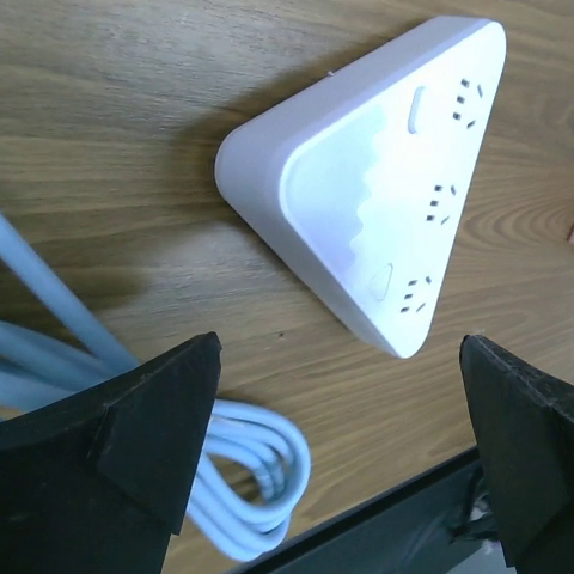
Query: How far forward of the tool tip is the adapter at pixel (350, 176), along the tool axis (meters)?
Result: About 0.042 m along the axis.
